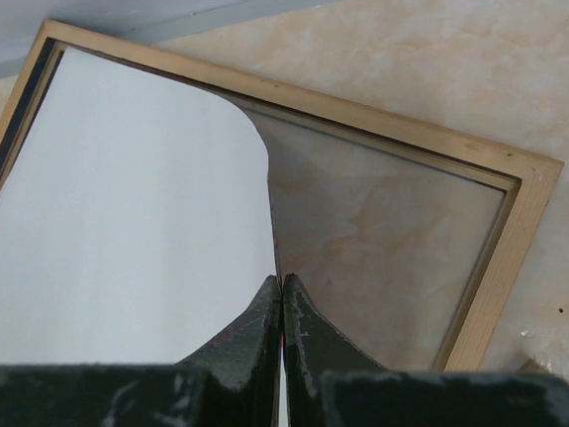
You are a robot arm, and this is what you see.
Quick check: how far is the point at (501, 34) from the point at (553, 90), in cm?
4.8 centimeters

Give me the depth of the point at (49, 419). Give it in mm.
31 millimeters

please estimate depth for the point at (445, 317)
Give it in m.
0.240 meters

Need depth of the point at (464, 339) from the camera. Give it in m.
0.219 meters

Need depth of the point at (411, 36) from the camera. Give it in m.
0.281 meters

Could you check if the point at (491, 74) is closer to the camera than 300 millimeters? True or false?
True

